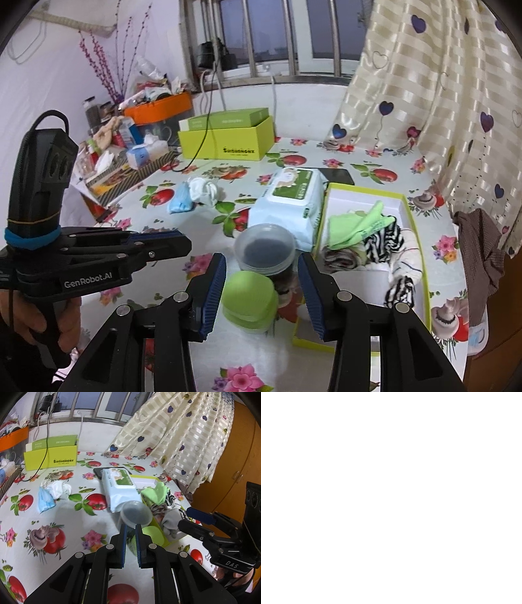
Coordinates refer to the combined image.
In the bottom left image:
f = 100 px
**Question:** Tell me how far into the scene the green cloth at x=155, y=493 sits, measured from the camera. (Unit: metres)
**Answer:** 0.298 metres.

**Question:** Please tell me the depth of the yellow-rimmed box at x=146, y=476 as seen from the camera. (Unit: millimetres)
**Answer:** 420 millimetres or so.

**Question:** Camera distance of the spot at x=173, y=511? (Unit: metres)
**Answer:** I'd estimate 0.252 metres.

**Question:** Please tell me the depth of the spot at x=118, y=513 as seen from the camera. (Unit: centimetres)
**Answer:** Depth: 27.1 centimetres.

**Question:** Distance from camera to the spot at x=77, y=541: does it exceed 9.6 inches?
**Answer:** no

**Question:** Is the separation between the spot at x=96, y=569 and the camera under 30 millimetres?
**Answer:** no

